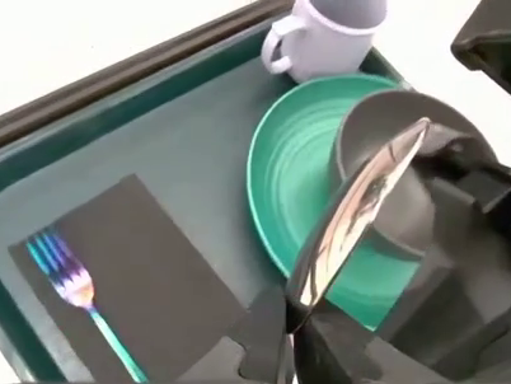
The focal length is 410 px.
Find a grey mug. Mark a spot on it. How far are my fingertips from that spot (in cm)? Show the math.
Where the fingertips would meet: at (292, 305), depth ≈ 11.0 cm
Grey mug: at (334, 31), depth ≈ 35.3 cm
Ahead = object depth - fingertip depth = 35.3 - 11.0 = 24.3 cm
Right of the fingertips ≈ 5.9 cm
Down from the fingertips ≈ -19.3 cm
Distance = √(ahead² + right² + down²) = √(24.3² + 5.9² + (-19.3)²) = 31.6 cm
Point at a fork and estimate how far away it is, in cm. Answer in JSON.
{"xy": [74, 286], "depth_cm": 31.2}
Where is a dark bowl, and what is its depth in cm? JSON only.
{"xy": [412, 223], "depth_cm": 34.9}
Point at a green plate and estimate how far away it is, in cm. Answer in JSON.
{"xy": [289, 165], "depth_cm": 37.3}
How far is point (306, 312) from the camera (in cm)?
8.8
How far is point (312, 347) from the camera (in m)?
0.08
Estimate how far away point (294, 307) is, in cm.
9.1
